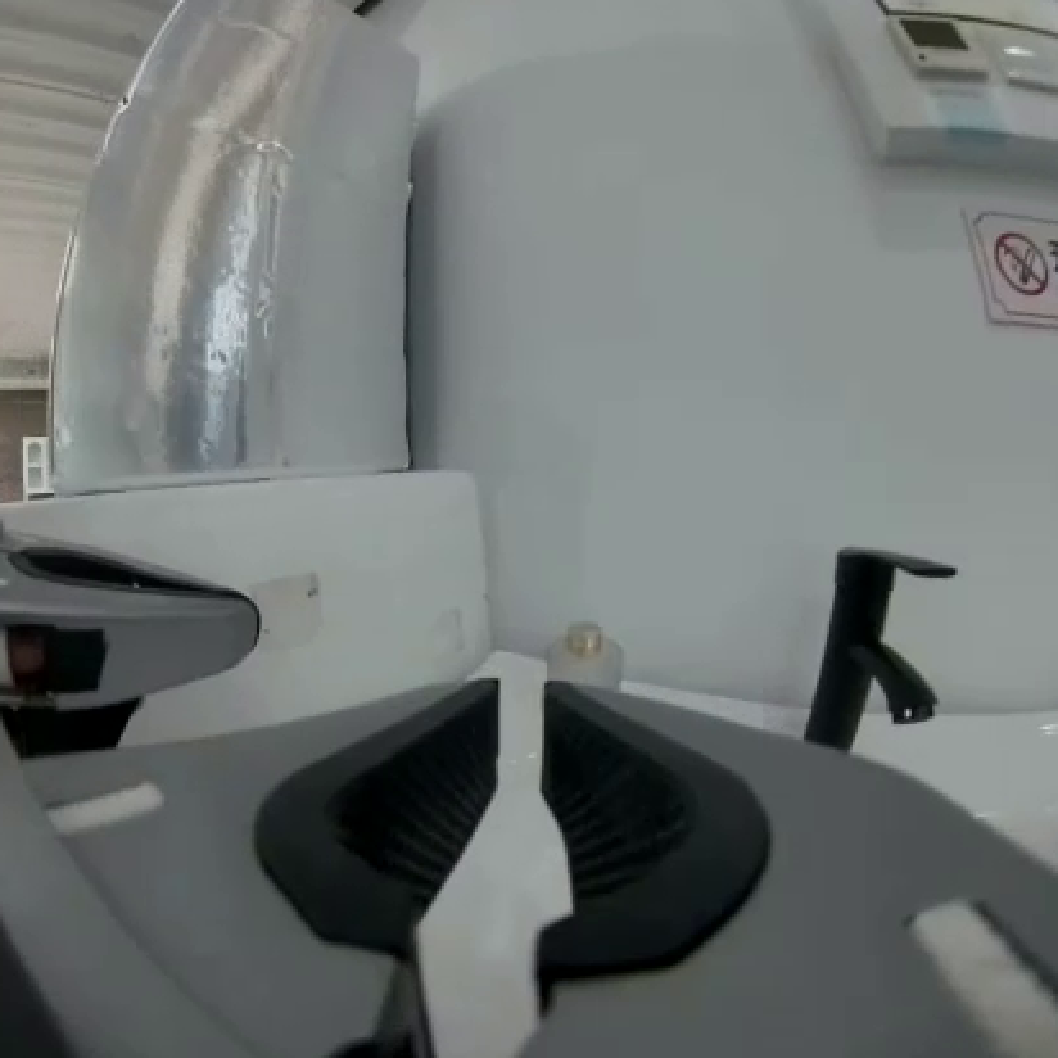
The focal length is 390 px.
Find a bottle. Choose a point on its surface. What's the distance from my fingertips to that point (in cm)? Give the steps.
Where the fingertips would meet: at (497, 678), depth ~ 10.7 cm
Bottle: at (584, 648), depth ~ 31.4 cm
Ahead = object depth - fingertip depth = 31.4 - 10.7 = 20.7 cm
Right of the fingertips ~ 6.1 cm
Down from the fingertips ~ 7.6 cm
Total distance = sqrt(ahead**2 + right**2 + down**2) = sqrt(20.7**2 + 6.1**2 + 7.6**2) = 22.9 cm
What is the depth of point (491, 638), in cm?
48.1
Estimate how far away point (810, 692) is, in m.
0.299
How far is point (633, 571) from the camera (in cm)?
38.5
